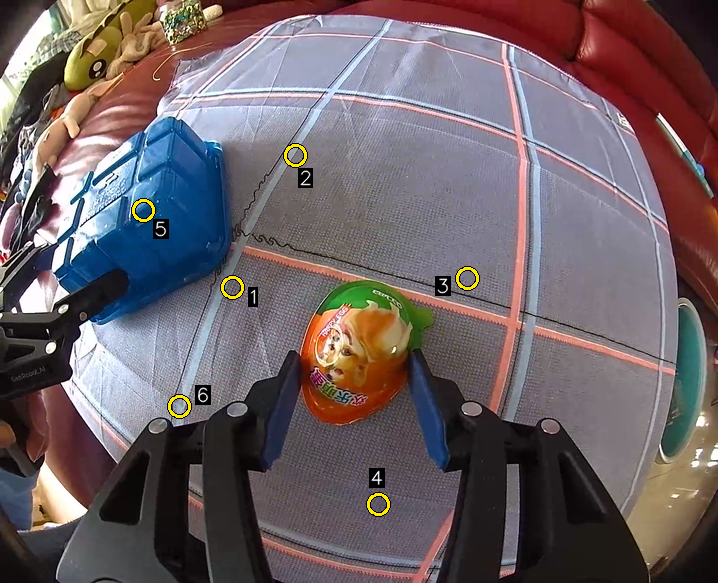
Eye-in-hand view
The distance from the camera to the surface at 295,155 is 6.8 inches.
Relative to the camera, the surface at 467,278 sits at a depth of 5.5 inches.
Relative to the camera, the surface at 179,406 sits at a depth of 5.0 inches.
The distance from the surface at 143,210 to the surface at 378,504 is 7.3 inches.
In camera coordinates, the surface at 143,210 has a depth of 3.9 inches.
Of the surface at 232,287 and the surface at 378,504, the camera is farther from the surface at 232,287.
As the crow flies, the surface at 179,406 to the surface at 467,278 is 7.1 inches.
